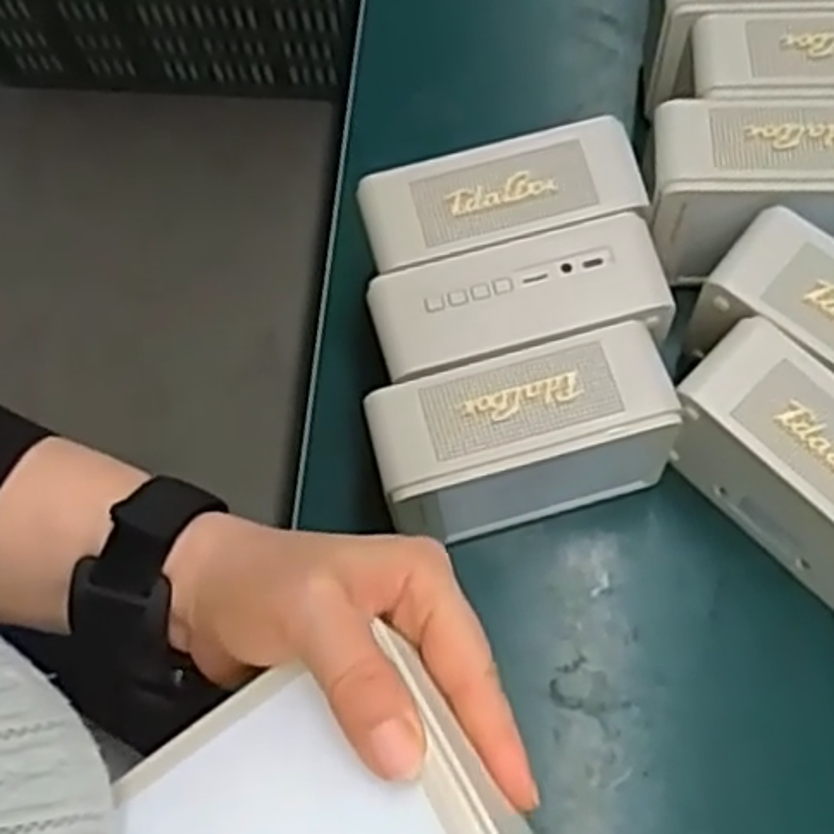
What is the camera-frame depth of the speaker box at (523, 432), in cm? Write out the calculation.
Opposite edges: (379, 476), (677, 396)
Real size across the line of sight ≈ 15.0 cm
Size in pixels = √((677 − 379)² + (476 − 396)²) = 309 px
Focal length ≈ 1060 px
Distance from the camera = focal length × real size ÷ size in pixels = 1060 × 15.0 ÷ 309 = 51.5 cm
